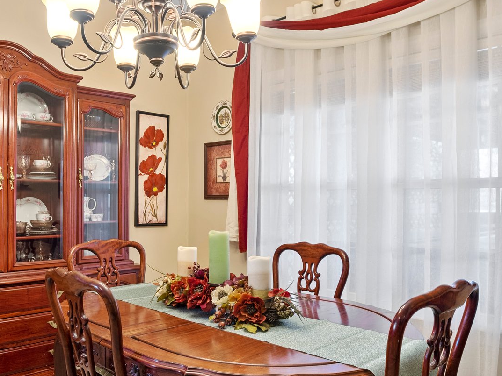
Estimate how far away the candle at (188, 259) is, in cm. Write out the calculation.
Edge pixels: (186, 246), (186, 275)
True span ~ 11.8 cm
Span in pixels = 275 - 246 = 29 px
Focal length ~ 450 px
Distance from the camera = focal length * true span / span in pixels = 450 * 11.8 / 29 = 183.1 cm
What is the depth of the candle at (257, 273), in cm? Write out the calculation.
Edge pixels: (259, 255), (259, 290)
True span ~ 12.9 cm
Span in pixels = 290 - 255 = 35 px
Distance from the camera = focal length * true span / span in pixels = 450 * 12.9 / 35 = 165.9 cm
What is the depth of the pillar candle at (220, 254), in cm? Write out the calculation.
Edge pixels: (217, 230), (217, 284)
True span ~ 21.7 cm
Span in pixels = 284 - 230 = 54 px
Distance from the camera = focal length * true span / span in pixels = 450 * 21.7 / 54 = 180.8 cm
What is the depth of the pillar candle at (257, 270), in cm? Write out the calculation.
Edge pixels: (259, 255), (259, 290)
True span ~ 12.8 cm
Span in pixels = 290 - 255 = 35 px
Distance from the camera = focal length * true span / span in pixels = 450 * 12.8 / 35 = 164.6 cm
